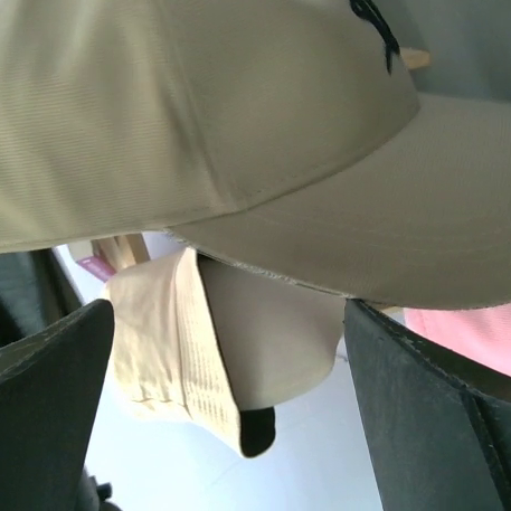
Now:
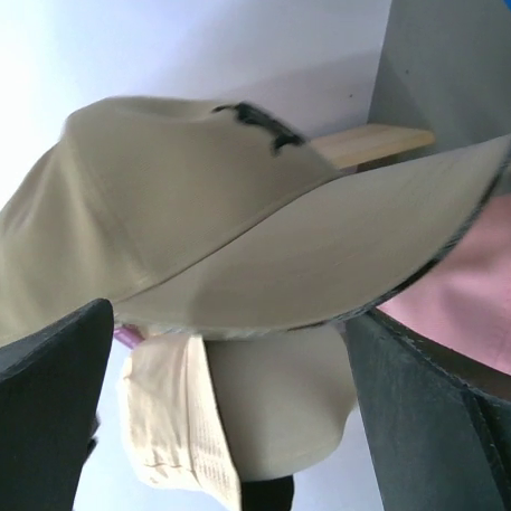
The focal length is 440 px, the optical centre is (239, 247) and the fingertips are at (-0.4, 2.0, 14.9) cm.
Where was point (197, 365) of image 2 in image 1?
[189, 298]
